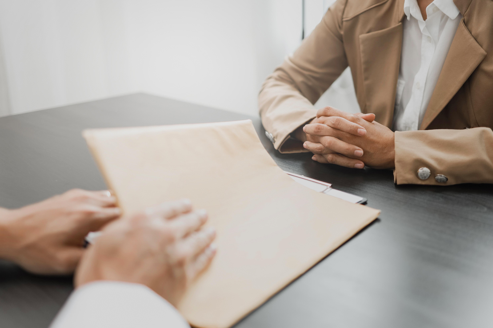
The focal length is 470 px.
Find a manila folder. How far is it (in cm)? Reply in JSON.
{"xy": [233, 204], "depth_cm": 50.6}
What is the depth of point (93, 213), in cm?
46.7
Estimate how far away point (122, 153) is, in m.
0.453
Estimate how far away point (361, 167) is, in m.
0.685
